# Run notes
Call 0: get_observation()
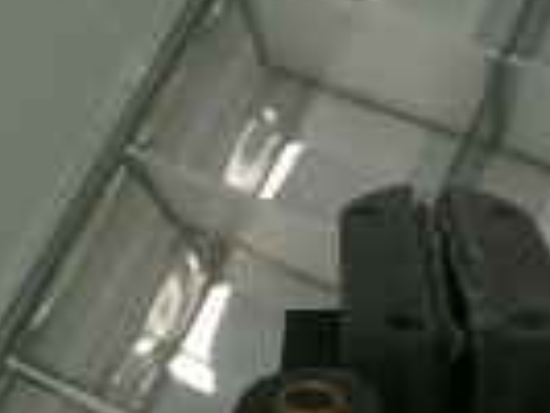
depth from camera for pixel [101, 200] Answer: Roughly 0.188 meters
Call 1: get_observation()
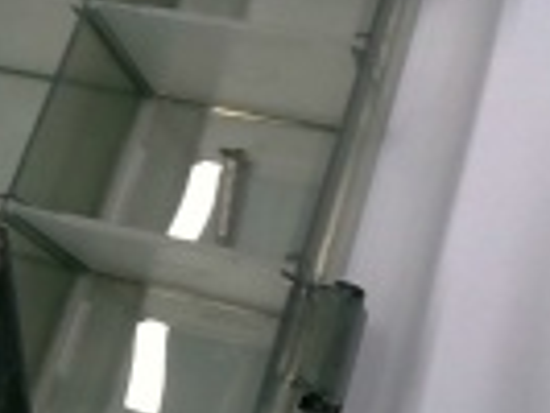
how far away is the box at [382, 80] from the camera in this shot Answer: Roughly 0.197 meters
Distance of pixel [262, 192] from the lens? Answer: Roughly 0.220 meters
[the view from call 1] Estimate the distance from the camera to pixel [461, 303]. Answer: Roughly 0.199 meters
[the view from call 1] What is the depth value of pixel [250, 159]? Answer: Roughly 0.224 meters
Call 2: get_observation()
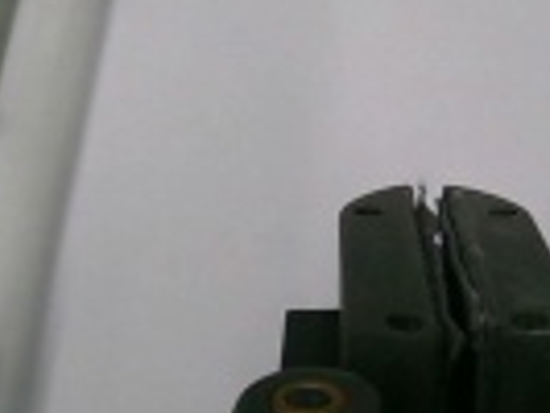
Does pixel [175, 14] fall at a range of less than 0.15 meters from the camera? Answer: No
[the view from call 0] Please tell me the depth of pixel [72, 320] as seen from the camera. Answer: Roughly 0.220 meters
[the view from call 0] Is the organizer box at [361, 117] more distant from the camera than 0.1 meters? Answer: Yes
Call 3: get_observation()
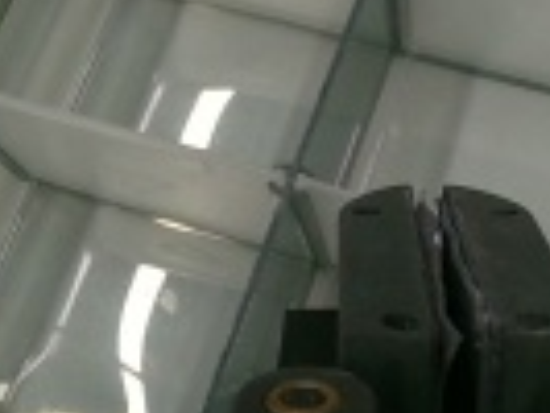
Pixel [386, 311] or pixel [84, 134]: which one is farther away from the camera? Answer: Pixel [84, 134]
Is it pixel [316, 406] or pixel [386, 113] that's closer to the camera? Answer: Pixel [316, 406]
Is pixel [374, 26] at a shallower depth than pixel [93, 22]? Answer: Yes
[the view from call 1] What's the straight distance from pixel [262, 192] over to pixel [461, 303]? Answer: Roughly 0.055 meters
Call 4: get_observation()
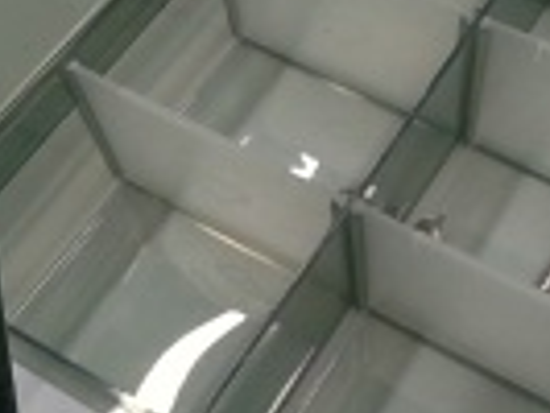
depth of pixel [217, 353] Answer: Roughly 0.188 meters
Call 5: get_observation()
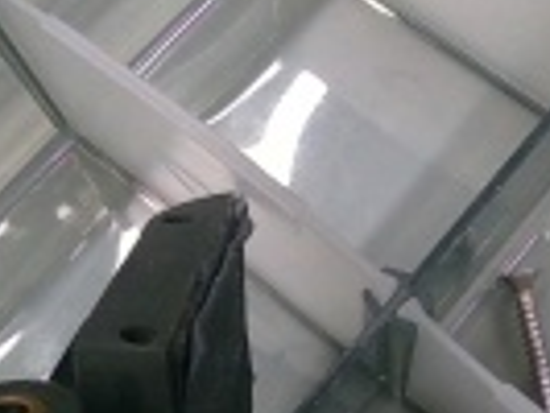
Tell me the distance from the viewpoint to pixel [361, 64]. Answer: Roughly 0.143 meters
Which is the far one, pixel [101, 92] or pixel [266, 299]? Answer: Pixel [266, 299]
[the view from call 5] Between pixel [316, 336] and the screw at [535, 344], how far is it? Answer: Roughly 0.031 meters
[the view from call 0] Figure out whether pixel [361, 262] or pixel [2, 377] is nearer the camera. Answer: Pixel [361, 262]
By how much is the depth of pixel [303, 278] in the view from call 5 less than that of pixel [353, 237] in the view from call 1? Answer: 0.092 meters
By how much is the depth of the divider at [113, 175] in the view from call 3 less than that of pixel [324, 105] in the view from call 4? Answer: 0.053 meters
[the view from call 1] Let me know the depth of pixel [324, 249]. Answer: Roughly 0.174 meters
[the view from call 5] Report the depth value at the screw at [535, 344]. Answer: Roughly 0.121 meters
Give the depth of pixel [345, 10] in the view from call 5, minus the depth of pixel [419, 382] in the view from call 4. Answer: -0.032 meters
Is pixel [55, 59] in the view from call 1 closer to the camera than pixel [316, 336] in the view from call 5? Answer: No
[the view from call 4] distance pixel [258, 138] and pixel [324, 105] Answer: Roughly 0.018 meters
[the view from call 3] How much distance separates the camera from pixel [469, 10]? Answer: Roughly 0.164 meters
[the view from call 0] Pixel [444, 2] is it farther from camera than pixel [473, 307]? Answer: Yes
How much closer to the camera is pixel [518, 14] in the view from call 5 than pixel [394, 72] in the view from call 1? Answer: 0.088 meters
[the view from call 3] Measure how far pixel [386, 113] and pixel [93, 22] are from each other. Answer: Roughly 0.067 meters
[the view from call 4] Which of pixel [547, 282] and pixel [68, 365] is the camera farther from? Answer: Pixel [547, 282]
